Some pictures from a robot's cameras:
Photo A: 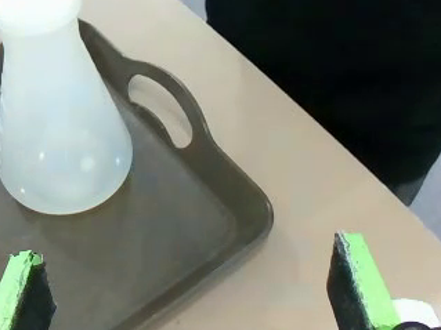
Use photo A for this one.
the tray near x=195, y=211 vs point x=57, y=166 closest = Point x=57, y=166
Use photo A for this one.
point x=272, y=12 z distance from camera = 0.47 metres
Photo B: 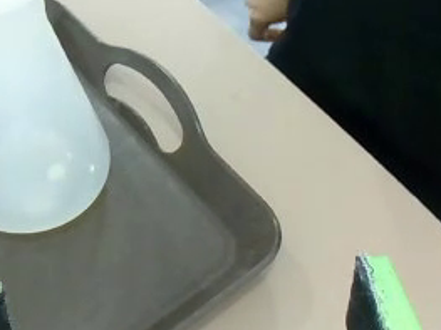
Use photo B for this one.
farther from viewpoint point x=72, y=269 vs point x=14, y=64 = Point x=72, y=269
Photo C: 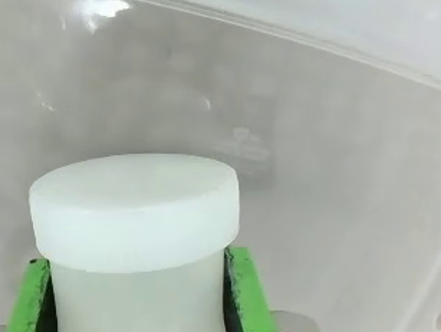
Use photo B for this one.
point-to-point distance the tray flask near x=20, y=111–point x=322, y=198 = 0.21 metres
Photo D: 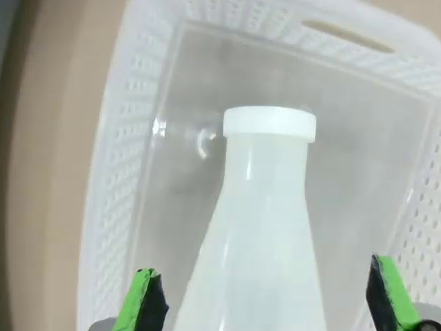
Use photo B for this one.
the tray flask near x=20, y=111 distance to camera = 0.29 metres
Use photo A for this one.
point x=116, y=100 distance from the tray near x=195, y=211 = 0.13 metres
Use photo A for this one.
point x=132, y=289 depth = 0.33 metres
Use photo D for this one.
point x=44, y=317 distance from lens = 0.26 metres
